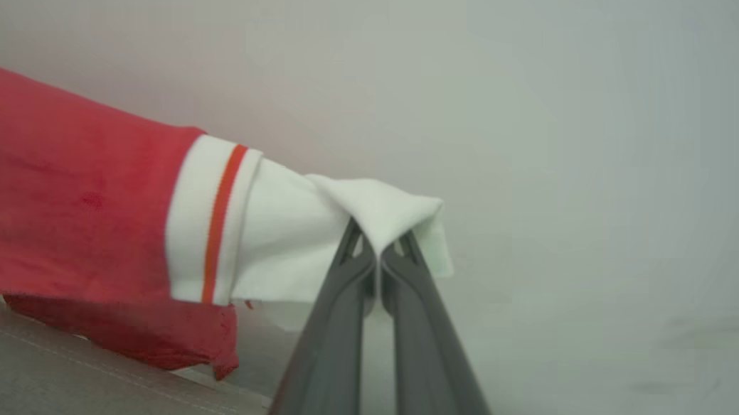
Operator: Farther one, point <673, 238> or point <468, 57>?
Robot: point <673, 238>
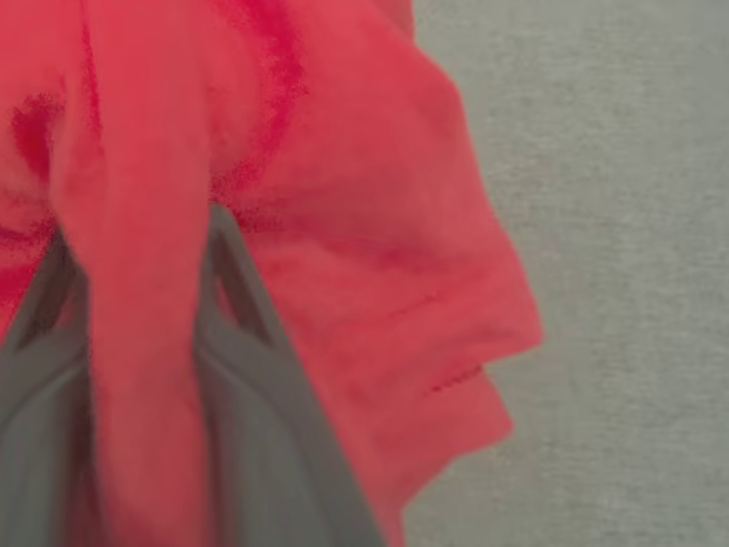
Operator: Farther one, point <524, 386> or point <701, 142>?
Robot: point <701, 142>
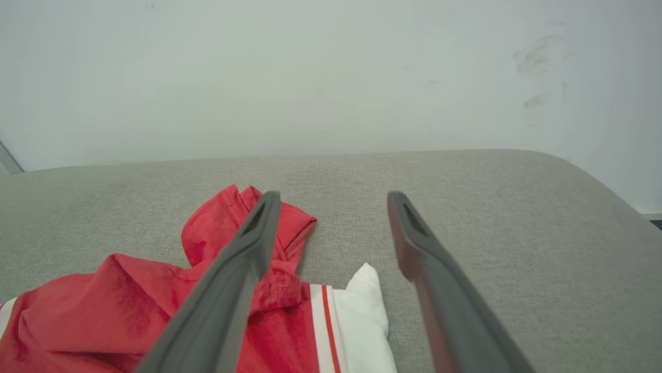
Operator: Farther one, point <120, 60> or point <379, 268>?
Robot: point <120, 60>
